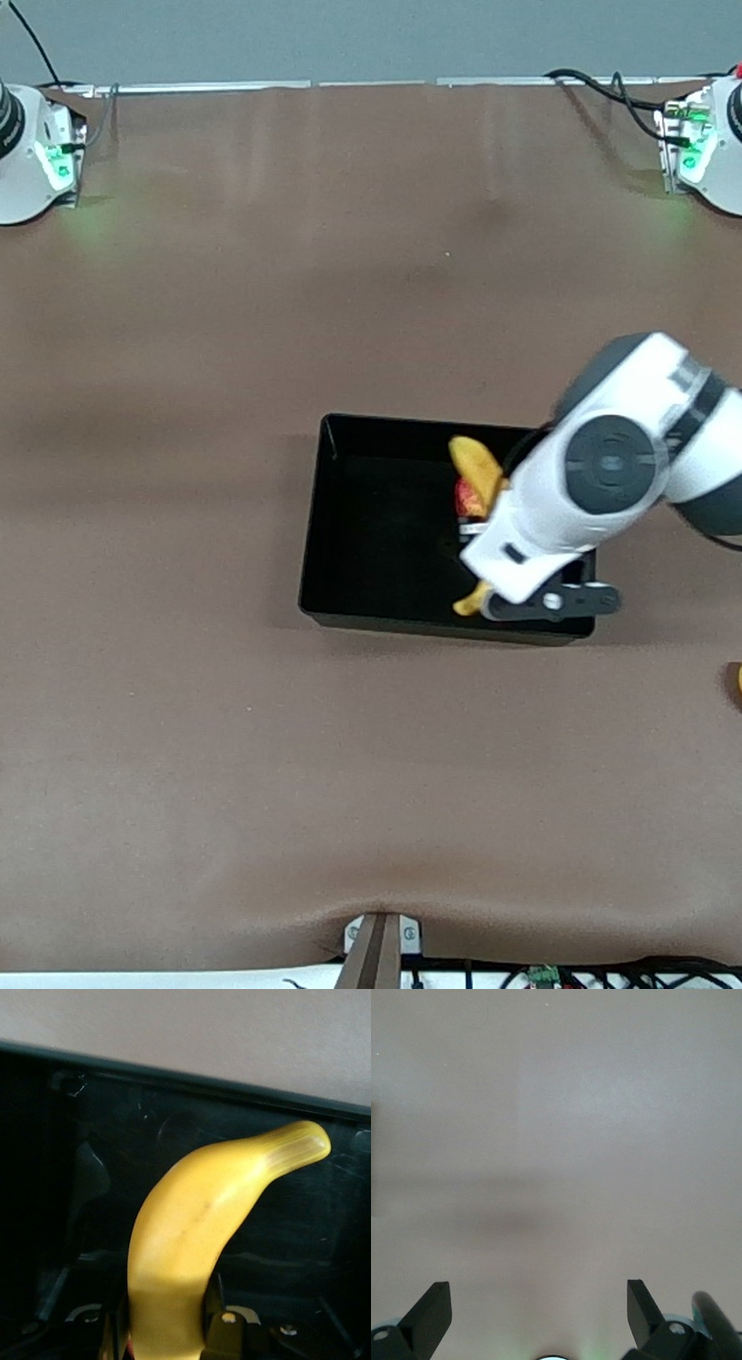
The camera depth at the box floor at (20, 1187) is 22.7 cm.
Out of the banana at (196, 1233) and the spot at pixel (78, 1200), closest to the camera is the banana at (196, 1233).
In this image, the depth of the spot at pixel (59, 1266) is roughly 28.2 cm.
Seen from the camera, the spot at pixel (299, 1022) lies further off than the spot at pixel (179, 1212) by about 10.3 cm.
The camera depth at the spot at pixel (187, 1291) is 13.4 cm.
The nearer to the camera, of the spot at pixel (171, 1279) and the spot at pixel (237, 1062), is the spot at pixel (171, 1279).
